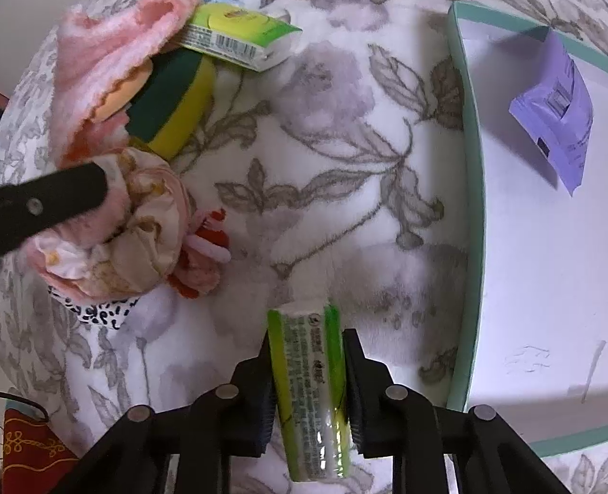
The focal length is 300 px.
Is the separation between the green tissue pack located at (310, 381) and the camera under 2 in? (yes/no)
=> no
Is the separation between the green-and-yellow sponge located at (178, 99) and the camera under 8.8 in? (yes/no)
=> yes
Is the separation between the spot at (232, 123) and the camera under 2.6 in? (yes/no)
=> no
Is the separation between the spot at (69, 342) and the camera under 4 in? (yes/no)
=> no
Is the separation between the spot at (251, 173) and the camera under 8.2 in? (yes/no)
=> yes
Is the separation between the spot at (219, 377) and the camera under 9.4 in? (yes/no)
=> yes
